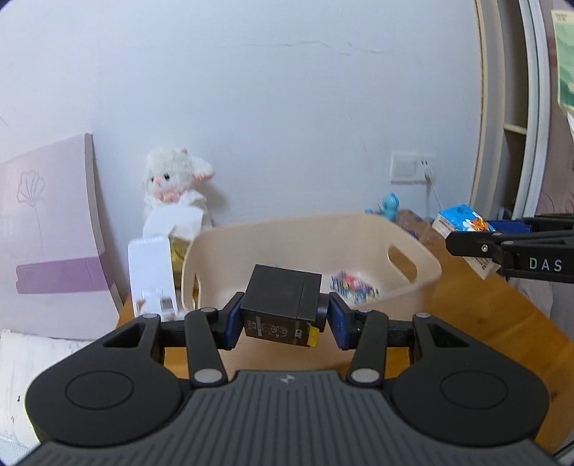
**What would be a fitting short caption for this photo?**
Gripper holding a dark box by a white bin

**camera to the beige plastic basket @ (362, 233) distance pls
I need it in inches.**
Looks like 17.3 in.

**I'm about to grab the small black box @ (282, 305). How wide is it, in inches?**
1.7 in or so.

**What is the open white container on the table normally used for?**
Holding or storing things

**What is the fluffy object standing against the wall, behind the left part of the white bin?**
It is a white plush toy animal.

